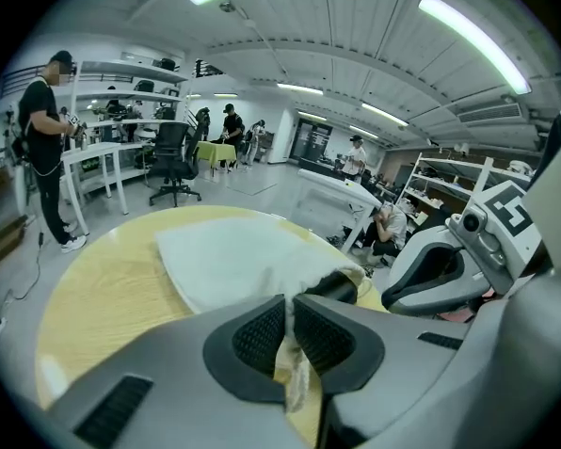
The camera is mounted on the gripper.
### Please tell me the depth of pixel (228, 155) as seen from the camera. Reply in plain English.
Pixel (228, 155) sits 3.01 meters from the camera.

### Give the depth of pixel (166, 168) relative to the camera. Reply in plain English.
Seen from the camera, pixel (166, 168) lies at a depth of 1.32 meters.

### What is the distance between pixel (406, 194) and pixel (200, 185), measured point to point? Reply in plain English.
A string stretched from pixel (406, 194) to pixel (200, 185) would measure 4.69 meters.

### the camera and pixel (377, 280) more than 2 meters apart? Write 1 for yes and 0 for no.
0

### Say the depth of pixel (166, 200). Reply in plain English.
Pixel (166, 200) has a depth from the camera of 1.67 meters.

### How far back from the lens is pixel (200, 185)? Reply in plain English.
The z-distance from the camera to pixel (200, 185) is 2.38 meters.

